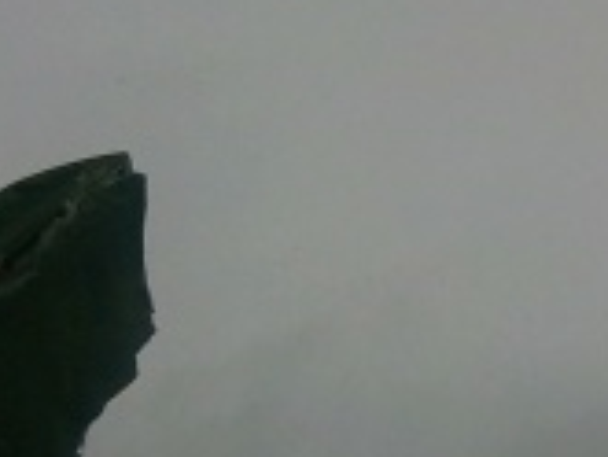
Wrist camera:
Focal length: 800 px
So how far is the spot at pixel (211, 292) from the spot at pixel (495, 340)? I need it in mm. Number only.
62

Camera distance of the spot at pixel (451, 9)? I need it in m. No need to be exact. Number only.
0.24

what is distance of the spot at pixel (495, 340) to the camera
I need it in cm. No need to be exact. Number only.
16

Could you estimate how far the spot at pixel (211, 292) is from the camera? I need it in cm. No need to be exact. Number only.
18

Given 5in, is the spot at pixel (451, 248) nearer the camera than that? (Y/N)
N.

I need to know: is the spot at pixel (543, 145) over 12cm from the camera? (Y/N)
Y.

